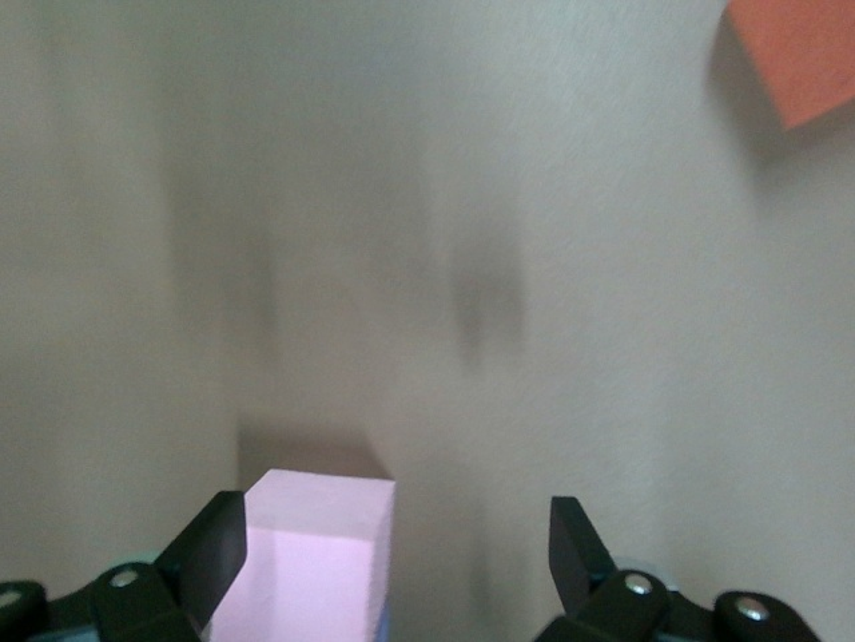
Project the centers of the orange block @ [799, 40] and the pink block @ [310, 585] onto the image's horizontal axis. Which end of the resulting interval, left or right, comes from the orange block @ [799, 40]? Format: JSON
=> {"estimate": "right"}
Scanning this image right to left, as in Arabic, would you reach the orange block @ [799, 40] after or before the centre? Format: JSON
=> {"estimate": "before"}
